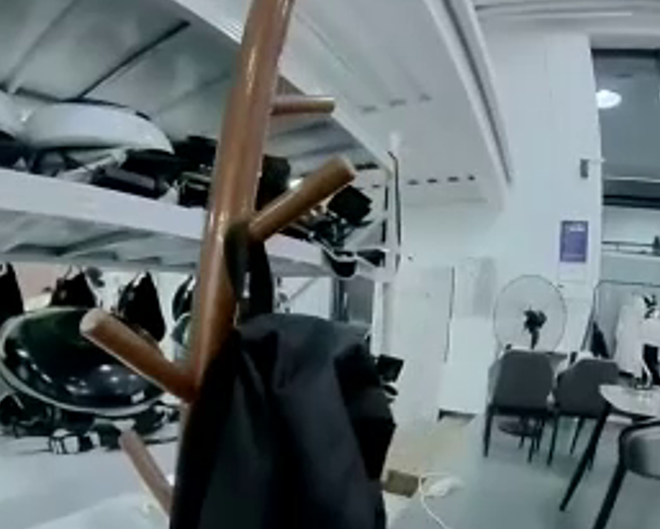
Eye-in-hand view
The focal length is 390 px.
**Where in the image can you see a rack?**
(245, 127)

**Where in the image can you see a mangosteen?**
Not in frame

